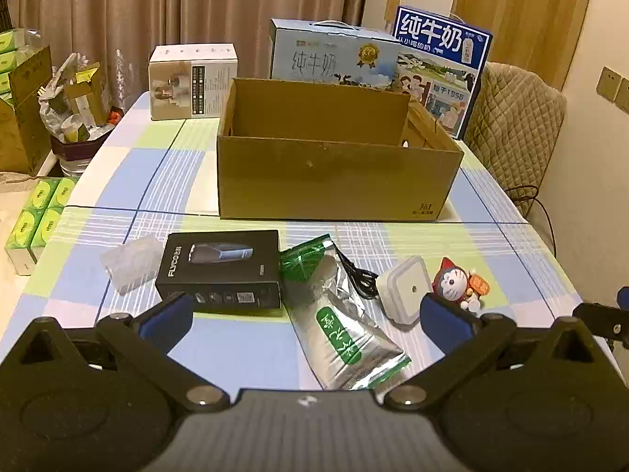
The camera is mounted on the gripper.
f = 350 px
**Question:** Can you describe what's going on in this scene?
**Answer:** A dark two-fingered gripper faces a table with a plaid cloth, where an open brown carton sits behind several small items. Those include a black FLYCO box, a silver and green packet, a rounded white square object and a little red-hooded figurine. More boxes, a quilted chair back and curtains are in the background.

**Question:** Work out how far the small cat figurine seen at (458, 283) is from the camera's viewpoint. (in cm) Return JSON.
**Answer:** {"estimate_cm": 38.4}

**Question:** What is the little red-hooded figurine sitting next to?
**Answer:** It is next to the rounded white square object.

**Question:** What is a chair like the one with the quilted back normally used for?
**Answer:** It is normally used for sitting on.

**Question:** Across, is the black shaver box seen at (222, 272) bigger than 20 centimetres? Return JSON.
**Answer:** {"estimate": false}

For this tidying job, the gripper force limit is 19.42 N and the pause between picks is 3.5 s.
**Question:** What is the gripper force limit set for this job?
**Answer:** 19.42 N

